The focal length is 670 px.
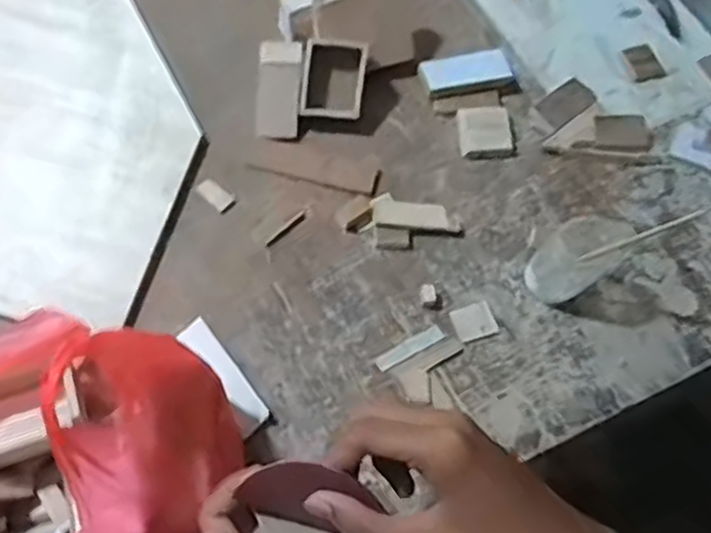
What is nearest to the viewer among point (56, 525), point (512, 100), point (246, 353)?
point (56, 525)

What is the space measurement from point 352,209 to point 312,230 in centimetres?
5.4

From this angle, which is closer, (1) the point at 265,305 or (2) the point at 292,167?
(1) the point at 265,305

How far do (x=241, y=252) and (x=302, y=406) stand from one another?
0.198 meters

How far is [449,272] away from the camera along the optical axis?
0.815m

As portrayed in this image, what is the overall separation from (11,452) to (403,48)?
2.207 ft

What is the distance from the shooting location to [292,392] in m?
0.725

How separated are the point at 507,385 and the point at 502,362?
2.7 cm

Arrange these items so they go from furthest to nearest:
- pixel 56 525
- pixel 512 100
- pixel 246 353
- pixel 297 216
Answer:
1. pixel 512 100
2. pixel 297 216
3. pixel 246 353
4. pixel 56 525

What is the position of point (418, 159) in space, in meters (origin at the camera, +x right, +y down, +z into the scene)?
(0.070, -0.127, 0.873)

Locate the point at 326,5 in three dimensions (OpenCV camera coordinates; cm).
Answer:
(-4.3, -31.0, 85.4)

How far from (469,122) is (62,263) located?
0.523 metres

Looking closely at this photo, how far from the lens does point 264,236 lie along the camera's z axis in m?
0.805

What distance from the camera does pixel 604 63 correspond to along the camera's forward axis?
0.983 metres

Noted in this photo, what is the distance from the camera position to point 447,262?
818mm

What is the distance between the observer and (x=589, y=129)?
90.3 cm

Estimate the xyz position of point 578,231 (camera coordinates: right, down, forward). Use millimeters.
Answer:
(220, -31, 745)

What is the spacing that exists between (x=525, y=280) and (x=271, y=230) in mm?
298

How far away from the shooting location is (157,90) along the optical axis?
84.5cm

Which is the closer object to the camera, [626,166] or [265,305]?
[265,305]

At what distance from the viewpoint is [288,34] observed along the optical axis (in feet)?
2.969

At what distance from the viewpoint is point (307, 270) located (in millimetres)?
794

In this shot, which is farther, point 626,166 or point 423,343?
point 626,166
